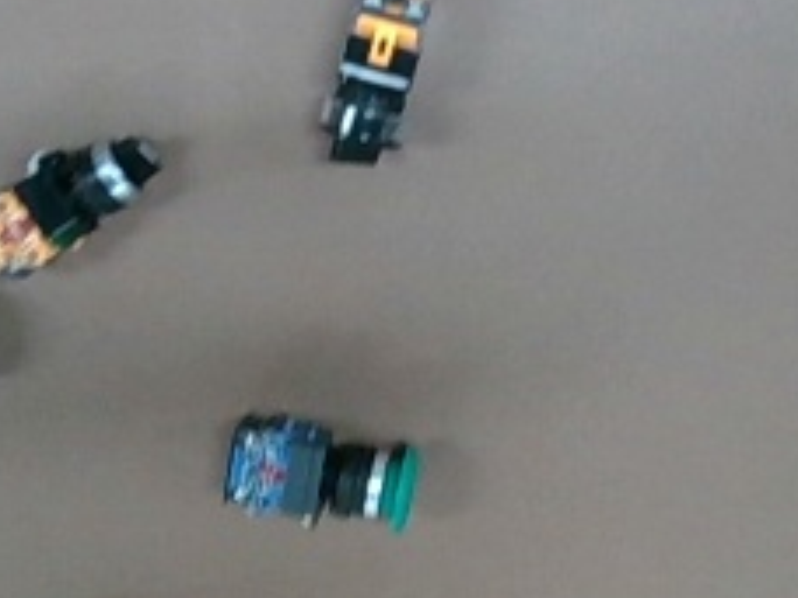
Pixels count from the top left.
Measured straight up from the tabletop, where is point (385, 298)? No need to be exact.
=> approximately 0 millimeters
